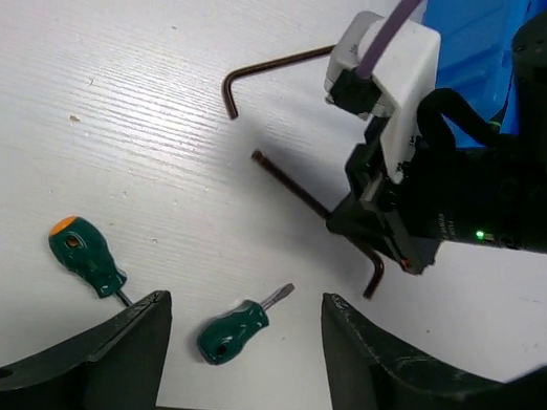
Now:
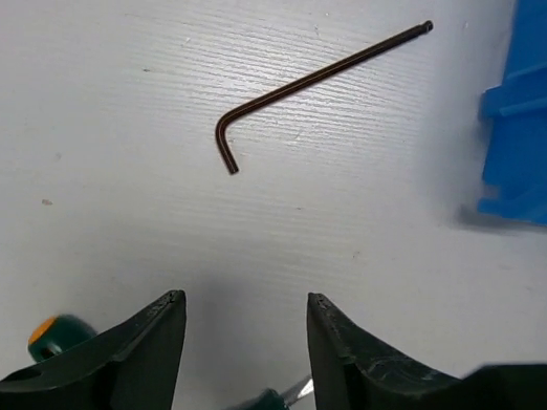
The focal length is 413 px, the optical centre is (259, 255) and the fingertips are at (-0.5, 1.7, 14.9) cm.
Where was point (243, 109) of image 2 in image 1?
[245, 70]
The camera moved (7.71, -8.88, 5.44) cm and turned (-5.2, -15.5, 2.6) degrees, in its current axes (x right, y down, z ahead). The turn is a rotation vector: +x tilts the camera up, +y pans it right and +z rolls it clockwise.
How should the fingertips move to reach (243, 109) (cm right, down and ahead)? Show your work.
In image 1: (245, 70)
Lens distortion: small
Without the rotation = (245, 70) rotated by (5.2, 15.5, -2.6) degrees = (351, 15)
Parallax in x = 351 - 243 = 108 px
Pixels from centre = 351 - 259 = 92 px
Depth = (focal length * move right - pixels from centre * move ahead) / parallax = (413 * 7.71 - 92 * 5.44) / 108 = (3184.23 - 500.48) / 108 = 2683.75 / 108 = 24.8 cm
Right of the camera = (x - centre x) * depth / focal length = (243 - 259) * 24.8 / 413 = -1.0 cm
Down from the camera = (y - centre y) * depth / focal length = (109 - 255) * 24.8 / 413 = -8.8 cm
From the fingertips = (right, down, depth) - fingertips = (-1.0, -8.8, 24.8) - (-0.5, 1.7, 14.9) = (-0.5, -10.5, 9.9) cm
Between the fingers? no
